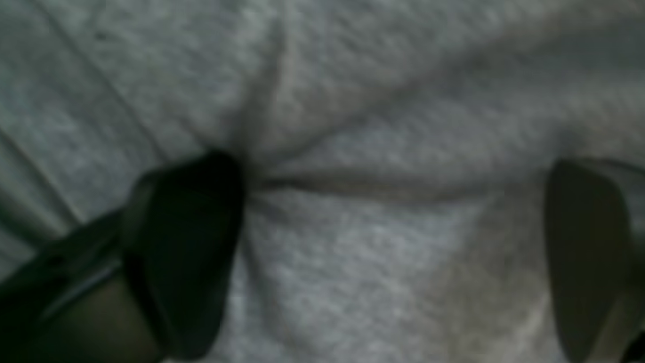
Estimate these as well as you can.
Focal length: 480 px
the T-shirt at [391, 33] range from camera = 0.099m.
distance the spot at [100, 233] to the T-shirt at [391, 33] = 0.064m.
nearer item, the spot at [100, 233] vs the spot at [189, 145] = The spot at [100, 233].
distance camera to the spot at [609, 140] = 0.096m.
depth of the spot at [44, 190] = 0.112m.
